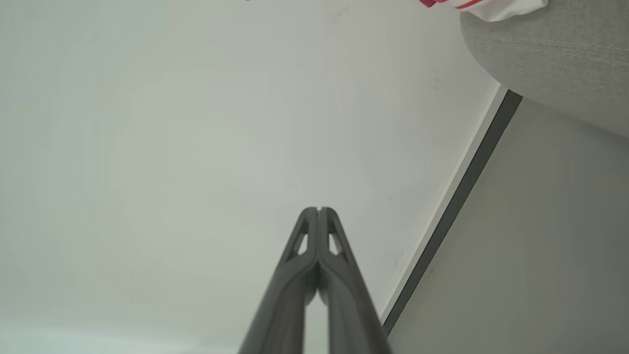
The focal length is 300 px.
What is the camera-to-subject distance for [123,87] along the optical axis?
1.890 feet

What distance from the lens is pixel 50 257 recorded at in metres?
0.744

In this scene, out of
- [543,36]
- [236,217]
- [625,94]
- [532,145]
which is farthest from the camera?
[236,217]

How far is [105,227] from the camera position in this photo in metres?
0.721

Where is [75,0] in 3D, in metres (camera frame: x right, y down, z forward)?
(-0.402, -0.298, 0.504)

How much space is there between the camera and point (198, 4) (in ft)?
1.716

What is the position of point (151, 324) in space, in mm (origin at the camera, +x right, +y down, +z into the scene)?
(-514, 462, 898)

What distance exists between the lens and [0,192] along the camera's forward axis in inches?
25.57

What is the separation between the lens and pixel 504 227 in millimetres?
614

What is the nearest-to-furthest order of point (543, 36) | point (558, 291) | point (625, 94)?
point (625, 94)
point (543, 36)
point (558, 291)

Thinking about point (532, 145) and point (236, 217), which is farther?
point (236, 217)

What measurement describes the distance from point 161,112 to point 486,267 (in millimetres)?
768

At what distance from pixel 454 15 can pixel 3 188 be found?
1.015 m

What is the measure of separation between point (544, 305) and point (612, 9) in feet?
1.685

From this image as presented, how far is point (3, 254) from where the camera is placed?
729mm

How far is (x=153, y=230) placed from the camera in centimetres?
73.6

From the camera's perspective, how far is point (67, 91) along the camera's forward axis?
0.570 m

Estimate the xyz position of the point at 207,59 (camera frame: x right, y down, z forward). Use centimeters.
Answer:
(-19.8, -21.7, 56.5)

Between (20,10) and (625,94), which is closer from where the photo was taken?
(625,94)

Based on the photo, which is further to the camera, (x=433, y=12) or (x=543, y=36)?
(x=433, y=12)

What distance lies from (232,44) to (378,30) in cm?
27.0

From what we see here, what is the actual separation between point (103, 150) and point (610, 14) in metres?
0.776

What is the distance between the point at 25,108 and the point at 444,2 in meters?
0.749
